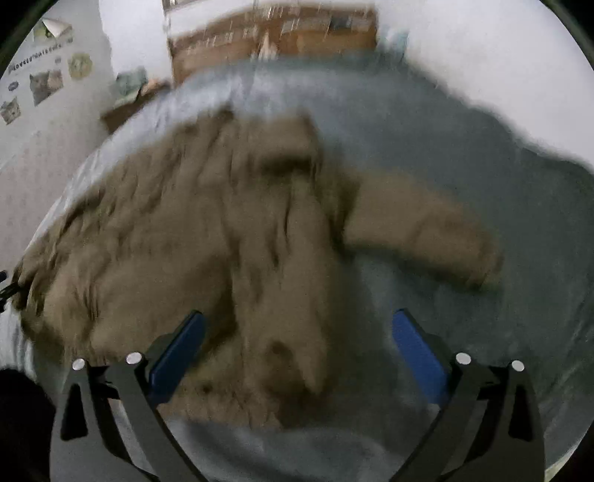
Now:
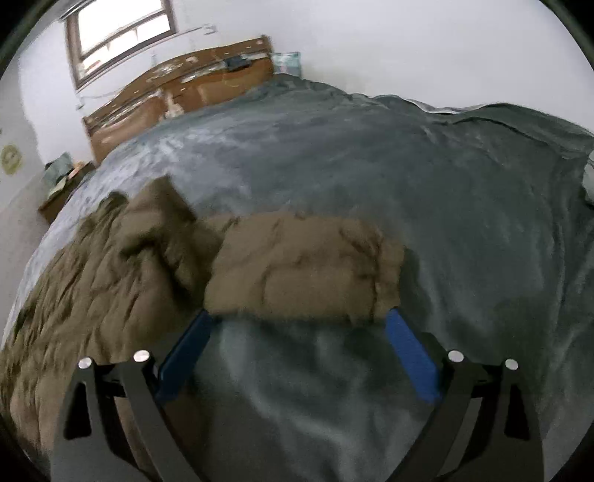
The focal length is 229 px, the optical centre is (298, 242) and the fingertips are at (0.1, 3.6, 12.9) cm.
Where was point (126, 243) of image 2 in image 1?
[273, 155]
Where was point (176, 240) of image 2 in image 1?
[320, 170]
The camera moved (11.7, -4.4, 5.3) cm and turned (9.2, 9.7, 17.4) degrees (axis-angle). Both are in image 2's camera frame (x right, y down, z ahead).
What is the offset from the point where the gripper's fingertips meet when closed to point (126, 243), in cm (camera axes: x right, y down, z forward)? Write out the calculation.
Match in image 1: (273, 155)
Lens distortion: too large to triangulate
Estimated depth ≈ 23.6 cm
Right of the camera ≈ -22.4 cm
Down from the camera ≈ 0.0 cm
Offset = (right, down, depth) − fingertips = (-22.4, 0.0, 23.6) − (0.1, 3.6, 12.9) = (-22.5, -3.6, 10.7) cm
Is that point where the fingertips would close? no
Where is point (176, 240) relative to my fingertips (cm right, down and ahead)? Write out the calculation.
Match in image 1: (320, 170)
Lens distortion: too large to triangulate
Estimated depth ≈ 25.1 cm
Right of the camera ≈ -14.8 cm
Down from the camera ≈ -0.3 cm
Offset = (right, down, depth) − fingertips = (-14.8, -0.3, 25.1) − (0.1, 3.6, 12.9) = (-14.9, -3.9, 12.2) cm
Is that point where the fingertips would close? no
